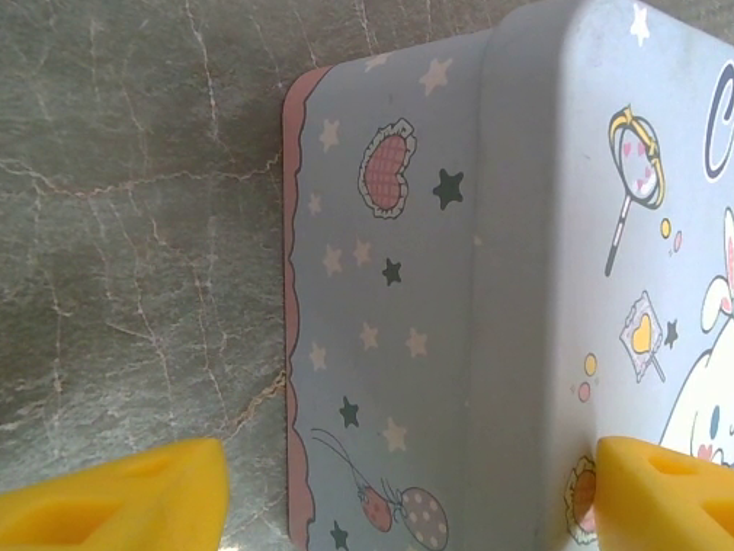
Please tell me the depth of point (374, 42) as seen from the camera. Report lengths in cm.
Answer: roughly 14.5 cm
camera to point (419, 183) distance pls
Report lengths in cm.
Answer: roughly 9.3 cm
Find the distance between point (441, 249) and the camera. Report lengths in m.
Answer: roughly 0.091 m
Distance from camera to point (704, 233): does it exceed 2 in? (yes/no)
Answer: yes
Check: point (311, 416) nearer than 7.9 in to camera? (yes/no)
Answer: yes
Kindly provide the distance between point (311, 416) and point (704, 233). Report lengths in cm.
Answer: roughly 8.9 cm
